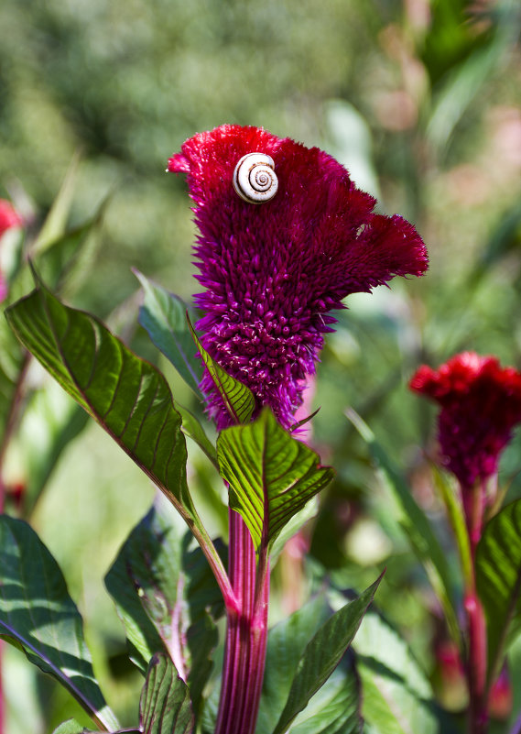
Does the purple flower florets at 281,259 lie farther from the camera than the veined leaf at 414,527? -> no
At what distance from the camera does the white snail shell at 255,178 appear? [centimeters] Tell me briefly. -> About 32.6 cm from the camera.
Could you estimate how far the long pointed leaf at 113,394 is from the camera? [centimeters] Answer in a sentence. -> I'd estimate 32.4 cm.
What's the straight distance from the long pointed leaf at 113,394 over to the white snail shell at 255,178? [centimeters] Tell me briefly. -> Roughly 7.5 cm in a straight line.
